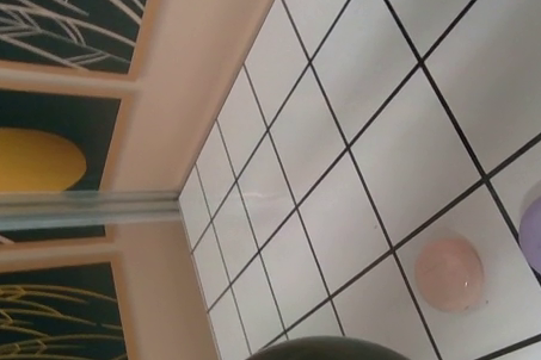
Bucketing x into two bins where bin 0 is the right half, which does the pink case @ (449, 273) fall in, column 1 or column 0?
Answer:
column 0
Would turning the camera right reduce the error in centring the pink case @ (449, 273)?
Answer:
yes
